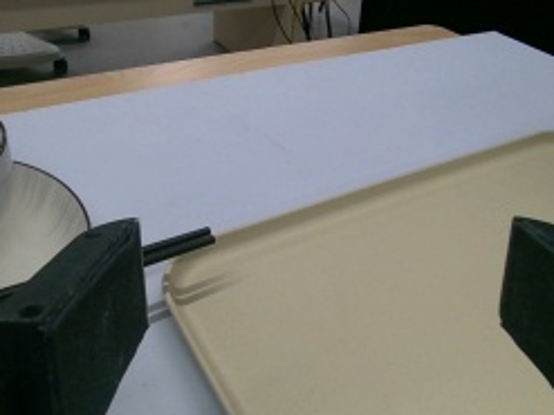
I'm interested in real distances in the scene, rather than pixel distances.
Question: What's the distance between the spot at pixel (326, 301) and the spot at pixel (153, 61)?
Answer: Roughly 170.3 centimetres in a straight line.

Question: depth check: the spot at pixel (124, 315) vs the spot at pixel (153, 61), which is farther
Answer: It would be the spot at pixel (153, 61).

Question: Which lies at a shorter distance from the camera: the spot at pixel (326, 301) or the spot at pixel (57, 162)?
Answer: That would be the spot at pixel (326, 301).

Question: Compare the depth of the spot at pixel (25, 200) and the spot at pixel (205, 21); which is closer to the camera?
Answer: Closer: the spot at pixel (25, 200)

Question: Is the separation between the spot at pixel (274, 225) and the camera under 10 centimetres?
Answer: No

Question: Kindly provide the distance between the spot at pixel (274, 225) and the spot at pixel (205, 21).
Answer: About 210.2 centimetres.

